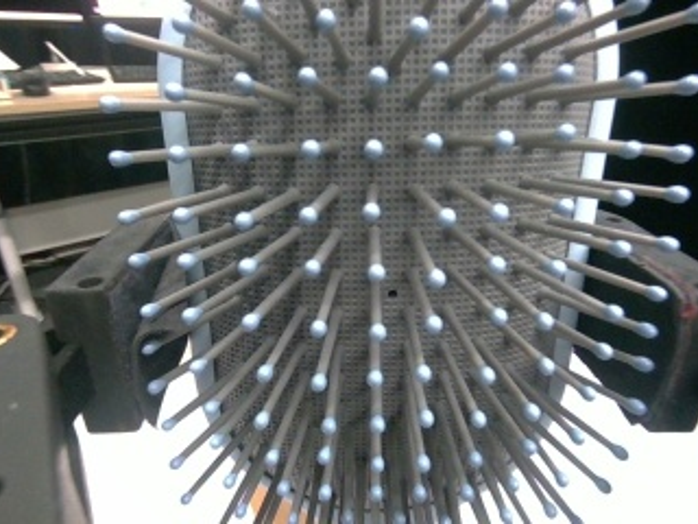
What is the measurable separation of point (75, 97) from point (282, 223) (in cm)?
121.5

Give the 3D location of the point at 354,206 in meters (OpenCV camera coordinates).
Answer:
(0.001, -0.010, 0.085)

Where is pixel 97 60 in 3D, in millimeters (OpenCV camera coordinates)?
(-861, -690, 1611)

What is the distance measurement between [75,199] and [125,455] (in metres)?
1.423

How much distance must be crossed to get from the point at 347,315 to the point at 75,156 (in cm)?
189.2

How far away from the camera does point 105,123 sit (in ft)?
3.151

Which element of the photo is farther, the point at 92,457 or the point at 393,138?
the point at 92,457

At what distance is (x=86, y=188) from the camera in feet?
5.705

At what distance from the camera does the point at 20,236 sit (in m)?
1.445

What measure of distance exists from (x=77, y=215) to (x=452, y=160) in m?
1.692

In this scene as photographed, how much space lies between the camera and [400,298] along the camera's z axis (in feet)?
0.293

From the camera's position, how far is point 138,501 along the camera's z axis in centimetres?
28.7

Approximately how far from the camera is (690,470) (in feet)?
1.061

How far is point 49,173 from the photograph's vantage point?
5.355 ft

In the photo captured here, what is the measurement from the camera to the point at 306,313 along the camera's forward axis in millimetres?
89

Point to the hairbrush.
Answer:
(380,271)
